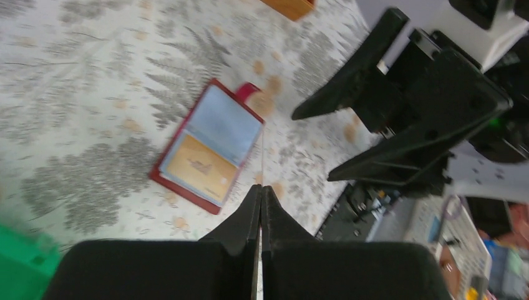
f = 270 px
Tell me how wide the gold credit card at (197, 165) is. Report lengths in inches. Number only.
2.1
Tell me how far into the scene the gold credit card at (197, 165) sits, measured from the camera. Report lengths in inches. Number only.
13.5
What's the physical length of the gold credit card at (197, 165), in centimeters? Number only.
8.4
